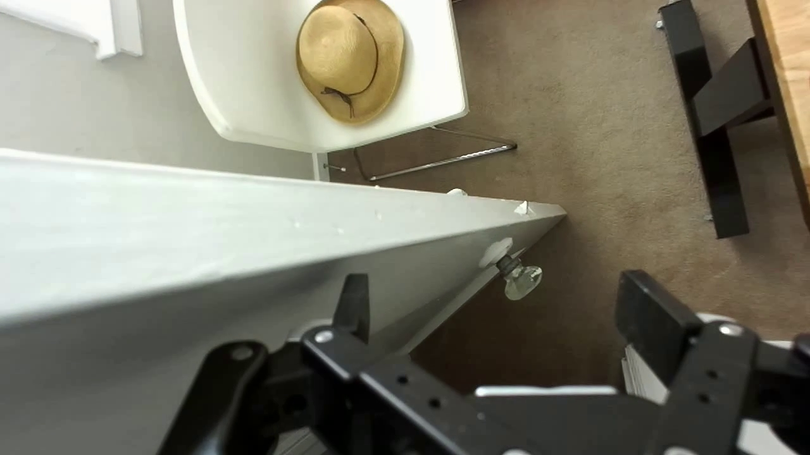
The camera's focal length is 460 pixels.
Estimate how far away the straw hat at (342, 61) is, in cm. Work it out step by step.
Real size ≈ 25.0 cm
Edge pixels: (297, 61), (401, 61)
Size in the image = 401 - 297 = 104 px
Distance from the camera = focal length × real size / size in the image = 460 × 25.0 / 104 = 110.6 cm
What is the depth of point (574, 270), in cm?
150.7
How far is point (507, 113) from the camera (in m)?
1.560
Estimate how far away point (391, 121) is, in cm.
115.4
